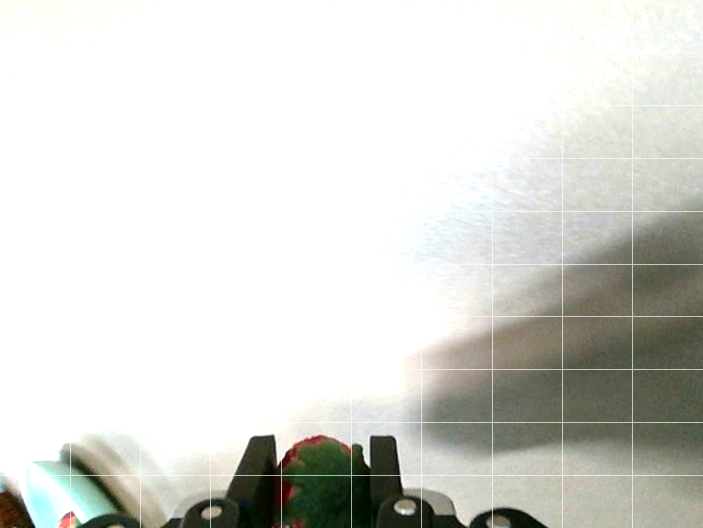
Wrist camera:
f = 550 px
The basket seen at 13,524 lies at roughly 58.4 centimetres from the camera.
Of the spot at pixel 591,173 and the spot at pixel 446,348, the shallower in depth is the spot at pixel 591,173.
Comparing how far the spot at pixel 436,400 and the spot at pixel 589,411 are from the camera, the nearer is the spot at pixel 589,411.
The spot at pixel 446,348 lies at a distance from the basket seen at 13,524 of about 63.4 centimetres.
